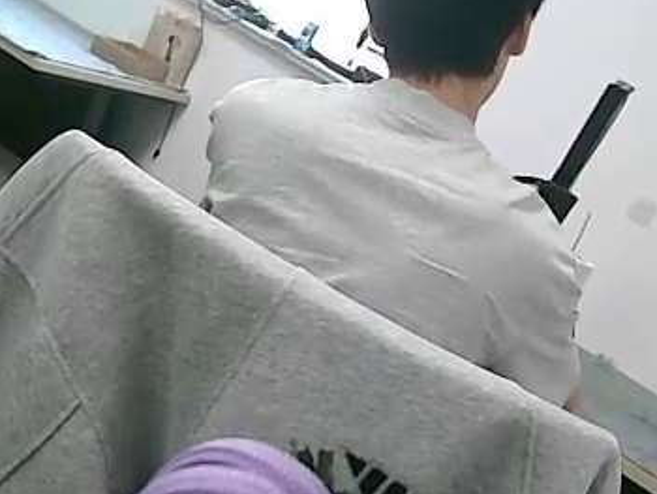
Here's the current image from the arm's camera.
> Which object lies further away from the lens, the spot at pixel (624, 222) or the spot at pixel (171, 312)? Answer in a sentence.
The spot at pixel (624, 222) is deeper.
> Please identify which of the spot at pixel (305, 160) and the spot at pixel (494, 446) is nearest the camera. Answer in a sentence.
The spot at pixel (494, 446) is in front.
> Looking at this photo, would you say the grey jacket at (68, 361) is nearer to the camera than the spot at pixel (169, 115)?
yes
> The spot at pixel (301, 61) closer than 4000 mm to the lens?
yes
> I want to know how far the spot at pixel (305, 160) is from the grey jacket at (68, 361). (in mm) No need to be exact. Tell me briefly.
Somewhere around 287 mm.
> what is distance of the spot at pixel (455, 102) to the camera
(in mm) No need to be exact. Answer in a sentence.
The spot at pixel (455, 102) sits about 871 mm away.
